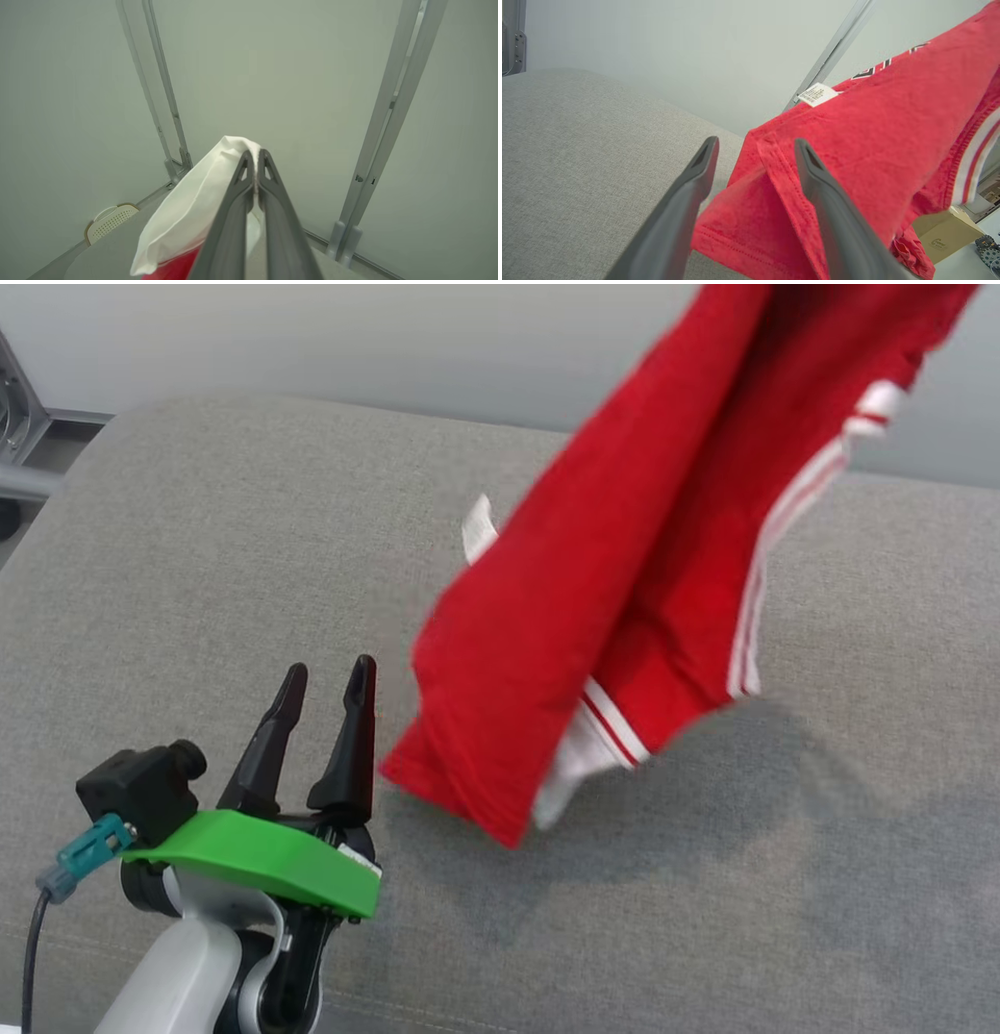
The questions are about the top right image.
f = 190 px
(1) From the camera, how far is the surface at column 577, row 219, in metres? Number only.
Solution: 0.186
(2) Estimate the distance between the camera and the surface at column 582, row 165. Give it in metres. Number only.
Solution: 0.230
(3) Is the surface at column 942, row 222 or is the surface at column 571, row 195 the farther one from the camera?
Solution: surface at column 942, row 222
